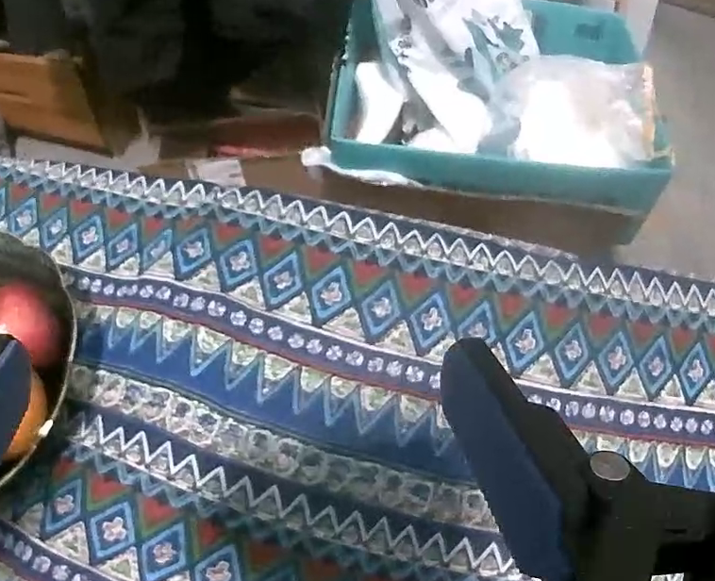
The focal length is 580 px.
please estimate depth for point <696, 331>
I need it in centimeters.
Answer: ~39.6 centimetres
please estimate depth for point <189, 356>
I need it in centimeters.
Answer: ~37.3 centimetres
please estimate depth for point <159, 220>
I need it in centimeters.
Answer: ~44.5 centimetres
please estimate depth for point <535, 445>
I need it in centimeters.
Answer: ~9.0 centimetres
